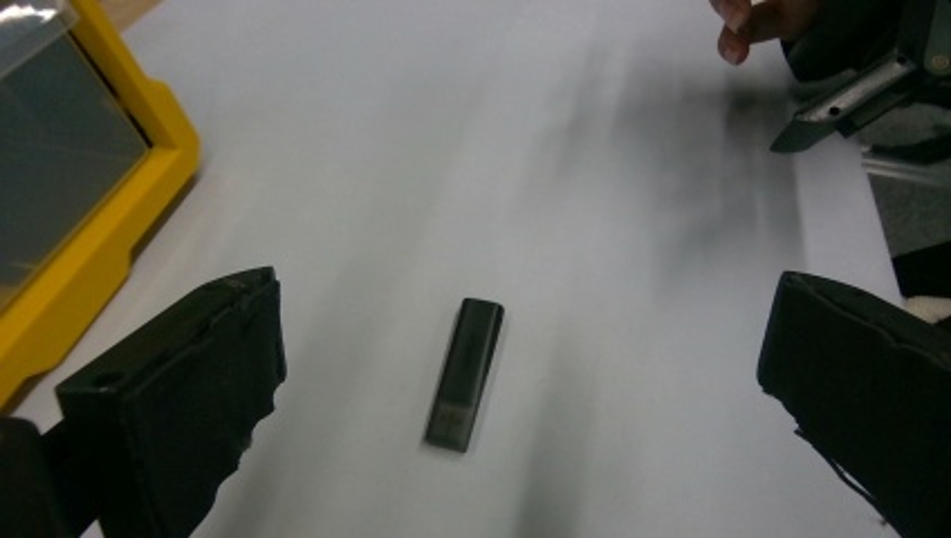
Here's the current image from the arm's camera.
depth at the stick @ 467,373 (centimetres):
19
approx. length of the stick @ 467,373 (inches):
2
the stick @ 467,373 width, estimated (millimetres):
17
